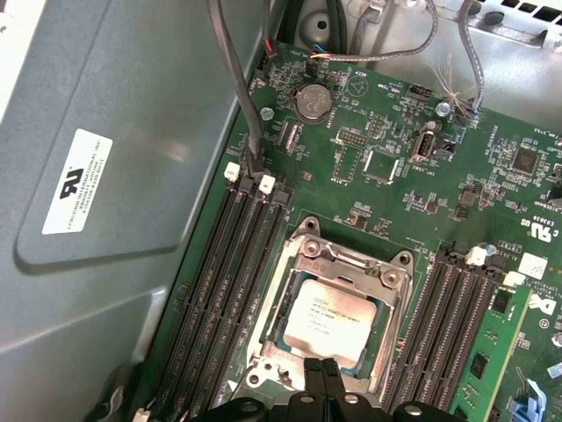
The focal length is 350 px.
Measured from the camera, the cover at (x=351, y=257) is 191 mm away.
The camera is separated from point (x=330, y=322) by 187 mm.
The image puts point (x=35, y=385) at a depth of 118 mm.
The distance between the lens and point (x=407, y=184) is 196 mm.
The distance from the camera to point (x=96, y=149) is 99 mm.
